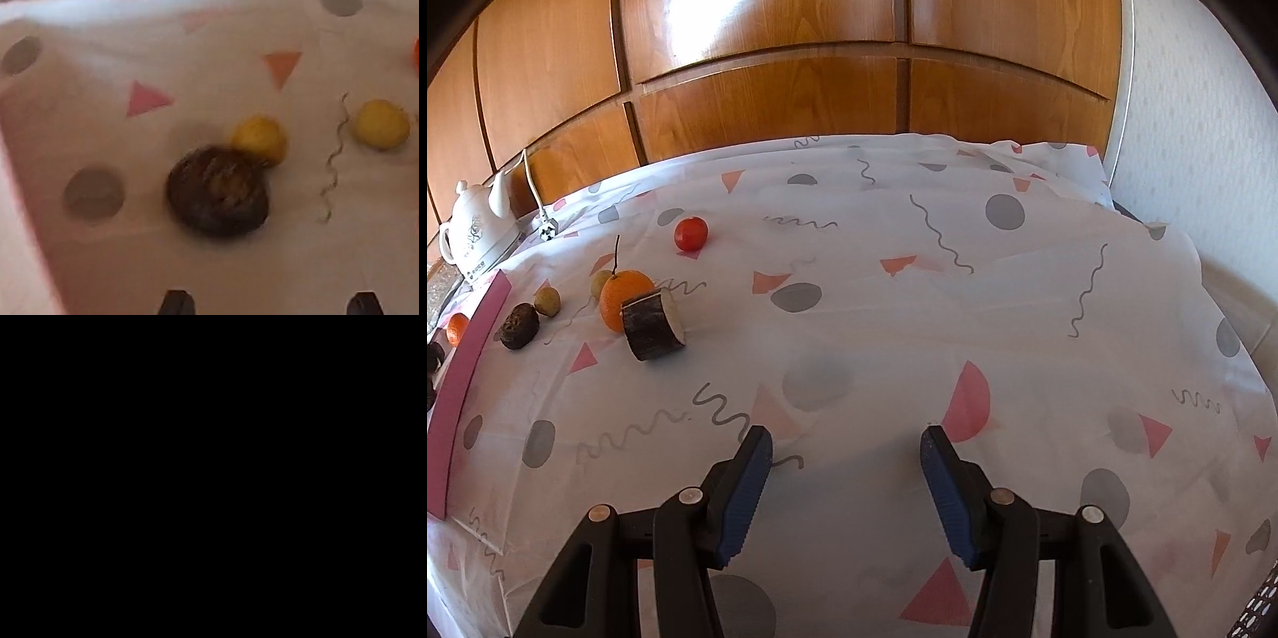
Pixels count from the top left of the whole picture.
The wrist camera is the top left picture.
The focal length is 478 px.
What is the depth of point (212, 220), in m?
0.20
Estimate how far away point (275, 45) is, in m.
0.29
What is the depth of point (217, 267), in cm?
20.0
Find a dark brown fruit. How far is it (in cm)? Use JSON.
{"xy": [217, 191], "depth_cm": 19.7}
